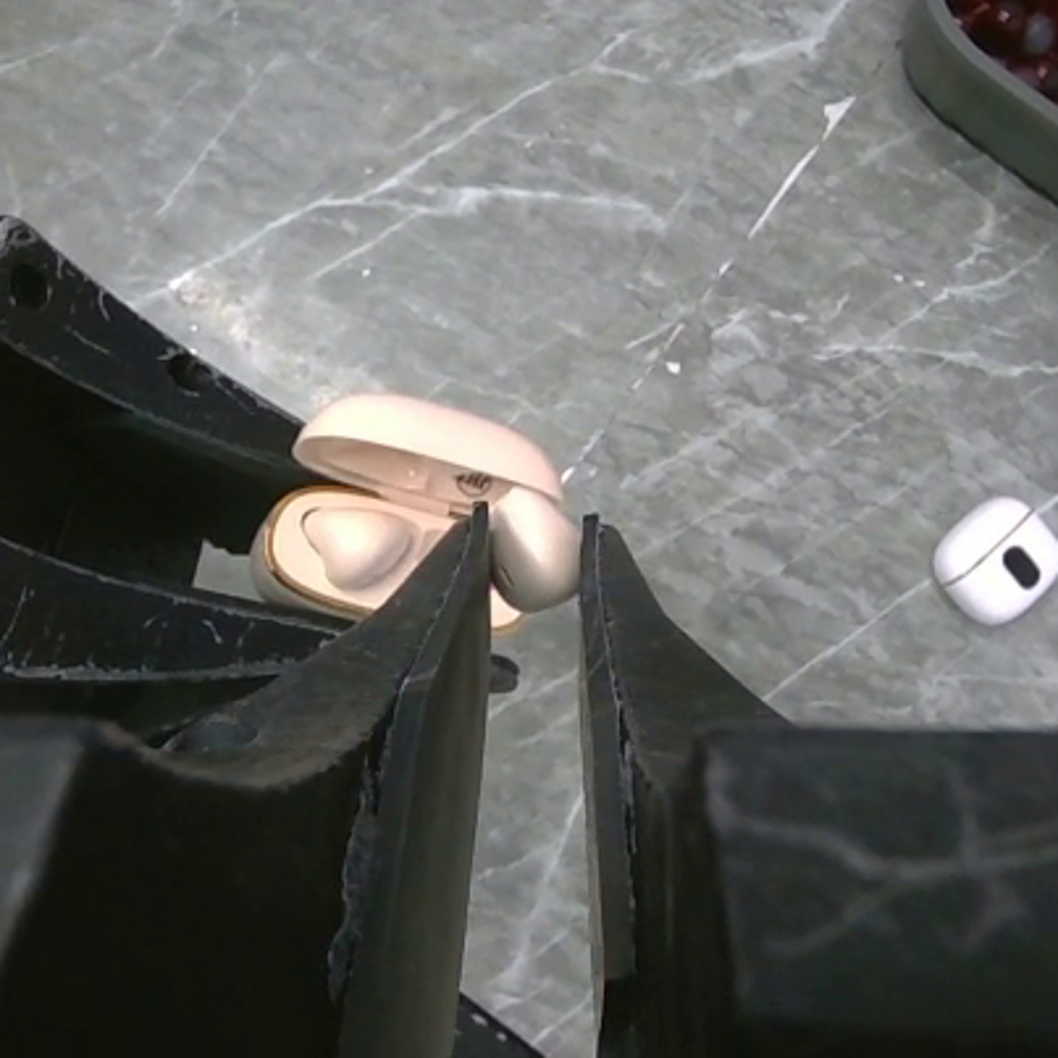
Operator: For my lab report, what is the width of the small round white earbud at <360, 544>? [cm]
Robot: 1.6 cm
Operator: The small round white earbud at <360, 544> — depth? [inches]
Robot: 7.3 in
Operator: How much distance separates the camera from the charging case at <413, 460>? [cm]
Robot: 19.3 cm
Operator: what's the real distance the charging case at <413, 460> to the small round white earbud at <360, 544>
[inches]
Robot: 0.7 in
